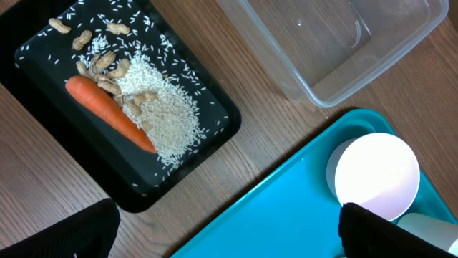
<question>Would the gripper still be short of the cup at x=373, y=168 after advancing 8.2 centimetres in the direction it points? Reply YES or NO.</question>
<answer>YES.</answer>
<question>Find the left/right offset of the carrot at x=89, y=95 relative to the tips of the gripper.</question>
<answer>Left by 16.9 centimetres.</answer>
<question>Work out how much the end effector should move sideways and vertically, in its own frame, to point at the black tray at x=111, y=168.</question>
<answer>Left by 15.7 centimetres, down by 11.0 centimetres.</answer>
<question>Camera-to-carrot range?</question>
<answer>27.9 centimetres.</answer>
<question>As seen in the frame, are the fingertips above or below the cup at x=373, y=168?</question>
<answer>Below.</answer>
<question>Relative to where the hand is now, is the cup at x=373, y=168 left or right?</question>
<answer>Right.</answer>
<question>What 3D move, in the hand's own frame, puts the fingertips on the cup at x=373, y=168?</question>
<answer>Right by 20.7 centimetres, down by 12.5 centimetres, forward by 20.3 centimetres.</answer>
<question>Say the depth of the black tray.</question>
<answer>30.9 centimetres.</answer>
